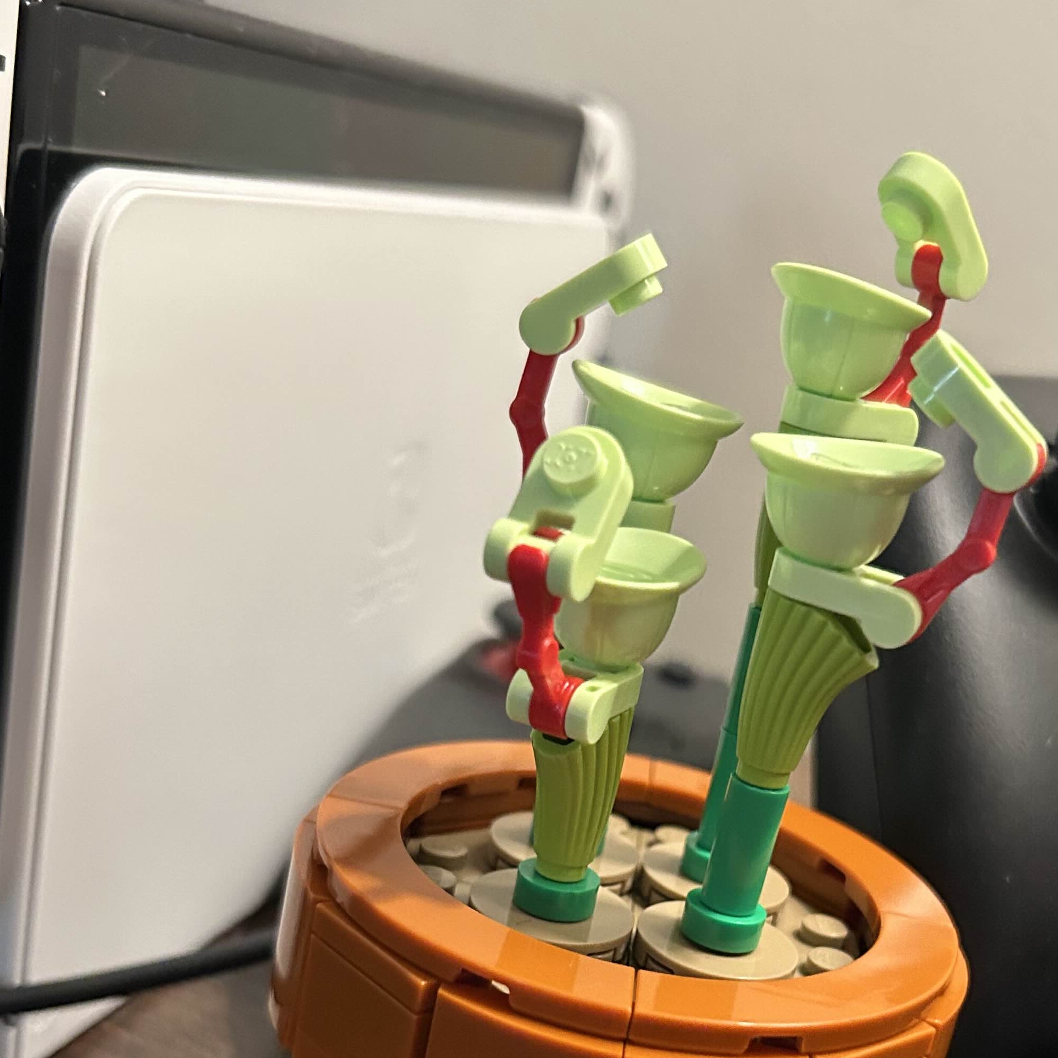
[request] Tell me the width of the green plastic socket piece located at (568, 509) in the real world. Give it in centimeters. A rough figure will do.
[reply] 1 centimetre
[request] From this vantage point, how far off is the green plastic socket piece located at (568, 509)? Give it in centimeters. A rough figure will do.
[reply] 17 centimetres
